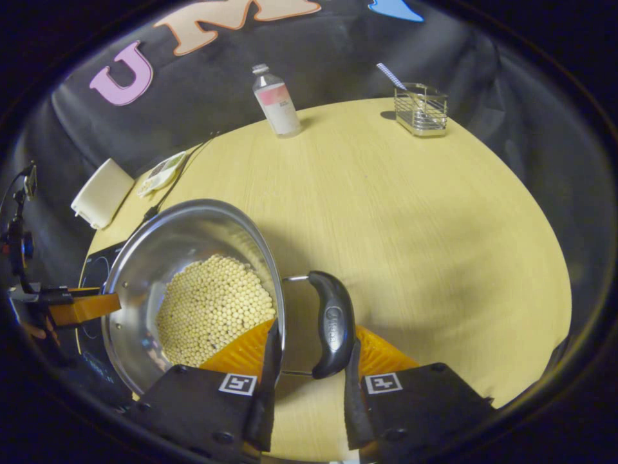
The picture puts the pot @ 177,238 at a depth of 20.4 centimetres.
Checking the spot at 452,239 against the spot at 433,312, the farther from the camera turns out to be the spot at 452,239.
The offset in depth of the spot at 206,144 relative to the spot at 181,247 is 27.0 centimetres.
